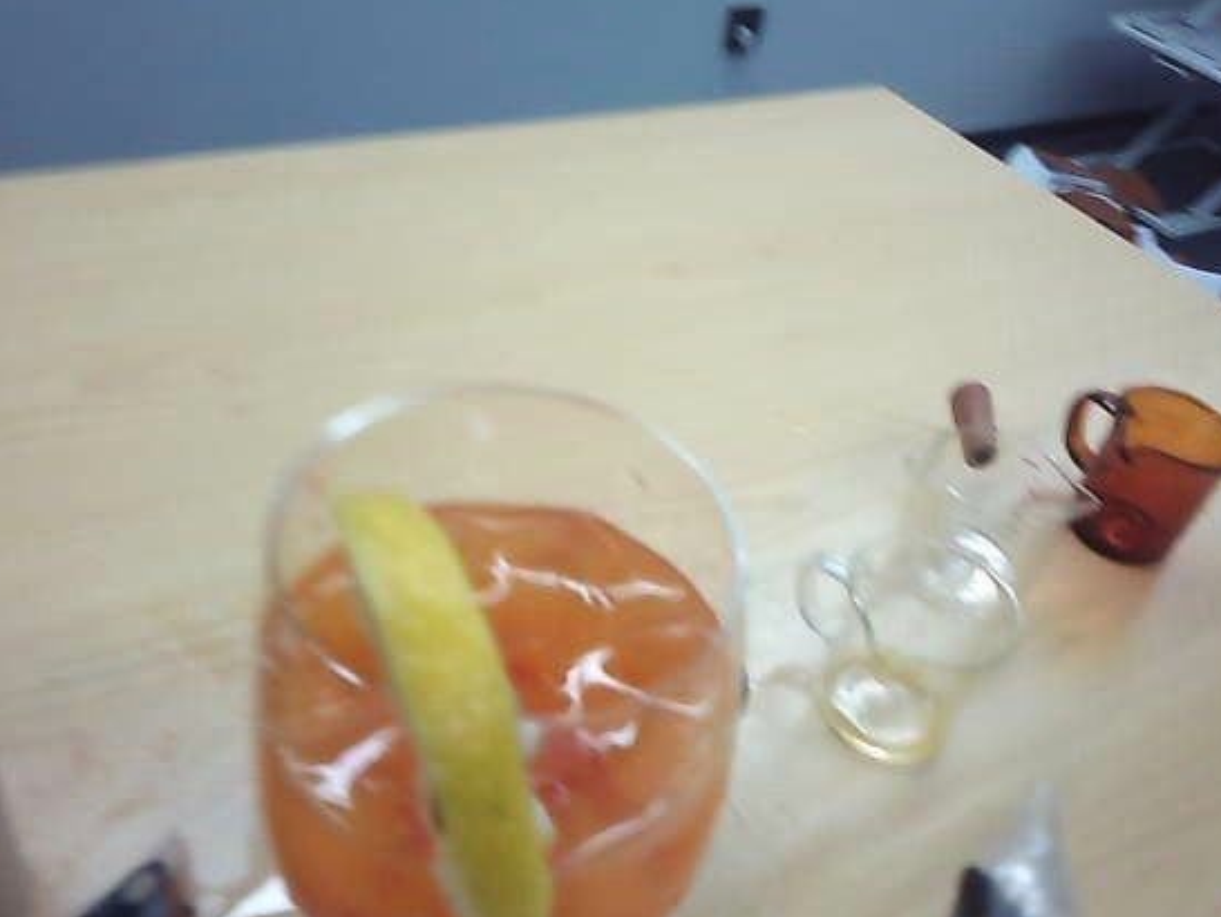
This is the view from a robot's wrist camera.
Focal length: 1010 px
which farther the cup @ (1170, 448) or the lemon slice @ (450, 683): the cup
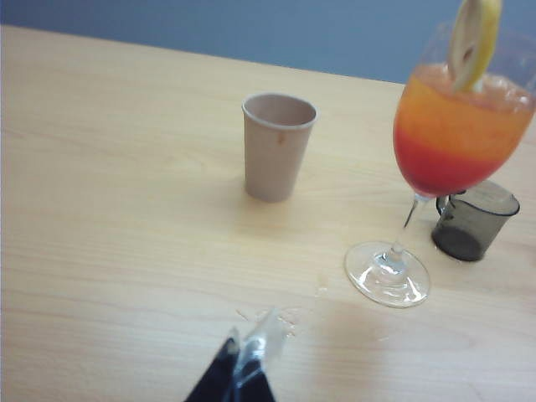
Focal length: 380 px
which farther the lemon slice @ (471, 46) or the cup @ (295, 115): the cup
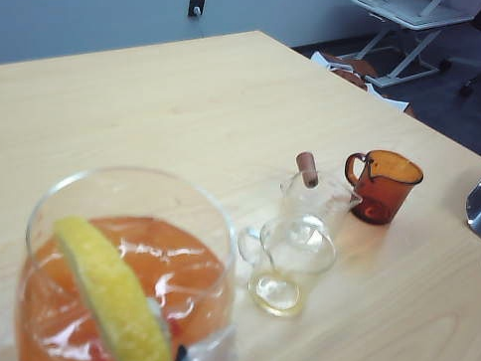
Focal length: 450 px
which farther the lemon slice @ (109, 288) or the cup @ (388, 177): the cup
